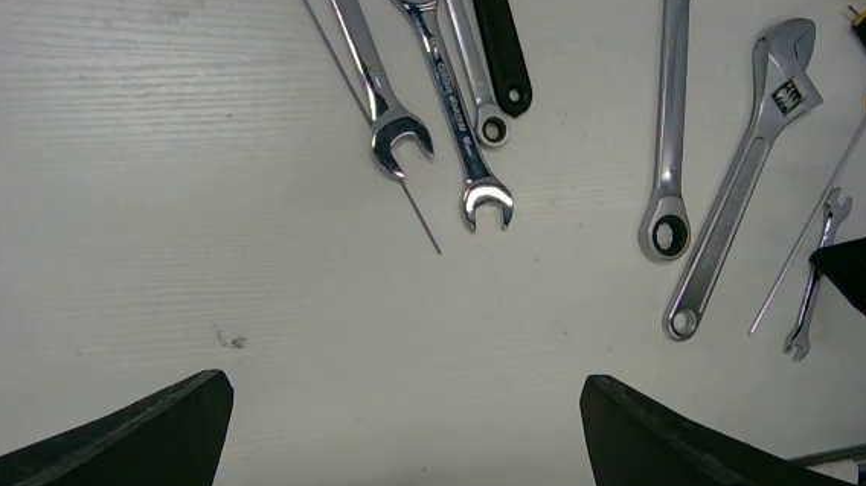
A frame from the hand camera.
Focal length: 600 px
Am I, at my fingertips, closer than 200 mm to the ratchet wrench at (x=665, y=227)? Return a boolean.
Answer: False
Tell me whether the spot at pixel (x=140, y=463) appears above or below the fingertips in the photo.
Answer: Below
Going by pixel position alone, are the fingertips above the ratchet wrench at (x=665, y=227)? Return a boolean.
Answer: False
